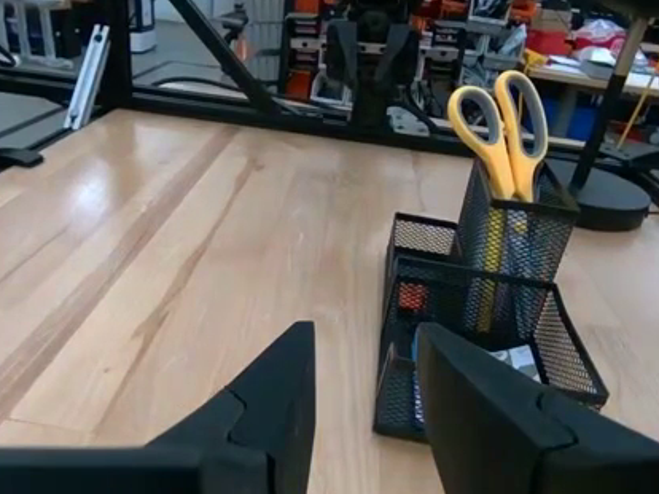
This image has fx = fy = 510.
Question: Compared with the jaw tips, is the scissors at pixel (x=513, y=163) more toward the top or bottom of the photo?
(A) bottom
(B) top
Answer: B

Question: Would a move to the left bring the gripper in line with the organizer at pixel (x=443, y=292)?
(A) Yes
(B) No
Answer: B

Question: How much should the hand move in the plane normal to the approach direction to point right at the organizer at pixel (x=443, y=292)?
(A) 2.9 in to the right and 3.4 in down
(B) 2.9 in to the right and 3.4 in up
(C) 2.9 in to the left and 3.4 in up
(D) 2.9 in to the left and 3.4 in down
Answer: A

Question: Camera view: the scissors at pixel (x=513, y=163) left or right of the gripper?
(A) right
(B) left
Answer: A

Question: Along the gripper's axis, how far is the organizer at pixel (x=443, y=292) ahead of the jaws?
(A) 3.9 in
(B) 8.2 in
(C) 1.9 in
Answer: B

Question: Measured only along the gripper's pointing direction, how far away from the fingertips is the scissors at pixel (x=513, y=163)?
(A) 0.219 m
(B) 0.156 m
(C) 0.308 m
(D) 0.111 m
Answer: A

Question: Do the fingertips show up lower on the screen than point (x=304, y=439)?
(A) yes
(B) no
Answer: B

